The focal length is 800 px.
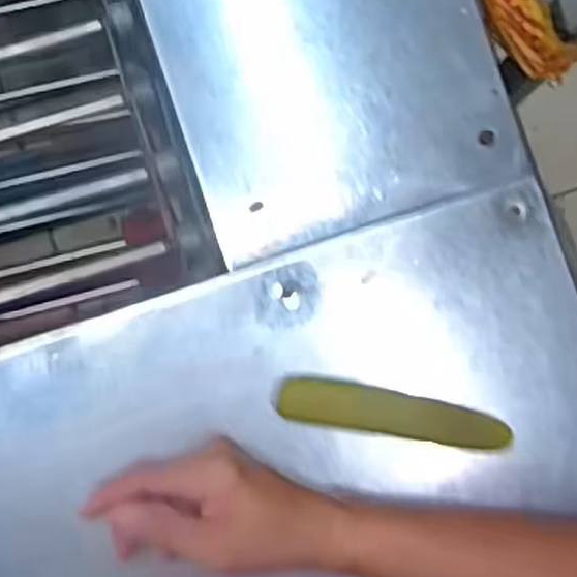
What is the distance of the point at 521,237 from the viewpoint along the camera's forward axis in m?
0.554

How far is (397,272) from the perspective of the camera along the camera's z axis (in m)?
0.548

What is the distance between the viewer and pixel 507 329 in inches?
21.50

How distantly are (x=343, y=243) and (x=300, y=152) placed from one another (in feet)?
0.235

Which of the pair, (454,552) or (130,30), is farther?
(130,30)

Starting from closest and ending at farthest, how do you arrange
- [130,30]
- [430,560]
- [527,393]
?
[430,560] < [527,393] < [130,30]

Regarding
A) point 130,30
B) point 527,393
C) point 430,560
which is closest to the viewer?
point 430,560

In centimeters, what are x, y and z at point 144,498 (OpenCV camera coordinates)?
(-8.2, 12.1, 46.3)

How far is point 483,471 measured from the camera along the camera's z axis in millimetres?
536

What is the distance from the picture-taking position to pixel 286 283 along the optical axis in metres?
0.544

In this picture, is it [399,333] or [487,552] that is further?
[399,333]

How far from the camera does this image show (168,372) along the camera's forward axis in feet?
1.774

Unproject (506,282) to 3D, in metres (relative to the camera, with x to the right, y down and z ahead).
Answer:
(0.151, -0.004, 0.549)

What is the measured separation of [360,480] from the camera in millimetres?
540

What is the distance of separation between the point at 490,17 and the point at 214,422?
0.362m

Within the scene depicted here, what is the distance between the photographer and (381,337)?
1.792 feet

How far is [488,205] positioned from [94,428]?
0.308 meters

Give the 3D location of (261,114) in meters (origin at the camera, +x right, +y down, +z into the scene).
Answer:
(-0.019, -0.122, 0.566)

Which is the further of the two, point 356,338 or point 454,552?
point 356,338

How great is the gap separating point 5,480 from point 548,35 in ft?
1.579

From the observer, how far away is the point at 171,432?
0.540m

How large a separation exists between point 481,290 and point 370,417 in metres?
0.116

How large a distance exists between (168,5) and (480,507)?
0.402m
